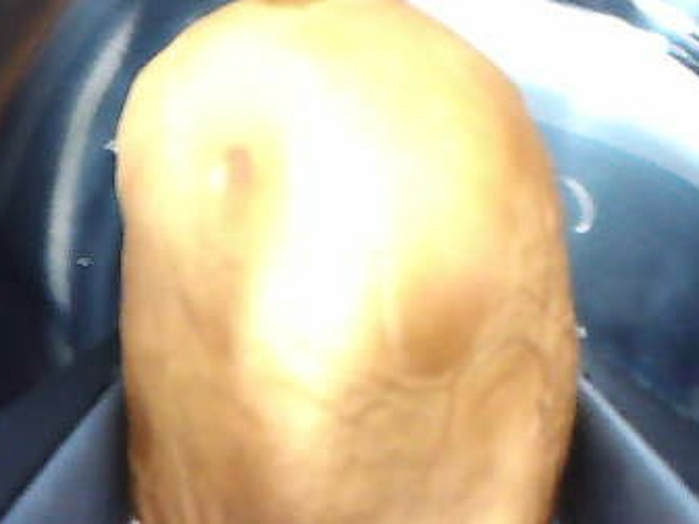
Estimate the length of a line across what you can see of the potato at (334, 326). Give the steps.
True size ≈ 4.6 cm
Endpoints: (121, 332), (574, 320)
Size in the image = sqrt((574 - 121)^2 + (332 - 320)^2) = 453 px
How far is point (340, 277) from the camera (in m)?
0.079
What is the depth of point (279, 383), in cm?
7.8
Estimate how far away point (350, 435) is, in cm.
7.9
